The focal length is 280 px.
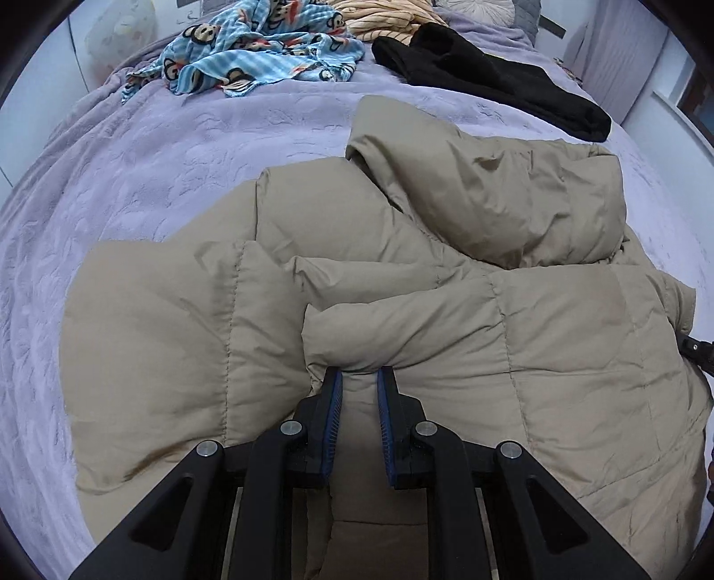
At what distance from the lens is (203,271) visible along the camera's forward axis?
0.100 m

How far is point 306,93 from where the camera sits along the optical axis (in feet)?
0.729

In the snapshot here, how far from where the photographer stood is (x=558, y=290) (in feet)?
0.399

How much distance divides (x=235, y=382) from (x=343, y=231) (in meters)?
0.081

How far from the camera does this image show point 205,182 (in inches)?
6.86

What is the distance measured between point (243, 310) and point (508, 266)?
0.143 meters

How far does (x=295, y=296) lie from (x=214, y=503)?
8.3 cm

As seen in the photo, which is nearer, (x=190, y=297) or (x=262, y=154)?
(x=190, y=297)

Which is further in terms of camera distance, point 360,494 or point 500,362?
point 500,362

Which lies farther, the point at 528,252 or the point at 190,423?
the point at 528,252

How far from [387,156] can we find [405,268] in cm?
7.0

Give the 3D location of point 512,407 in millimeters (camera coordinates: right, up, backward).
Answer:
(66, -44, -99)

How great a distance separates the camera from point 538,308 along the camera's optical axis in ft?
0.382

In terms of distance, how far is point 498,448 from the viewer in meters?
0.064

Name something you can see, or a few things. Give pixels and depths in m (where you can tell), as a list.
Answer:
- black garment (491, 75)
- striped beige garment (383, 14)
- large beige puffer jacket (156, 335): 0.086 m
- purple bedspread (133, 156)
- blue monkey-print cloth (259, 48)

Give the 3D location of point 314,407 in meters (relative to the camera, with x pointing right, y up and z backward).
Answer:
(-0.015, -0.035, -0.088)

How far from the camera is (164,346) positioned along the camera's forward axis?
0.282 ft

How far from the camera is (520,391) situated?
0.103 m
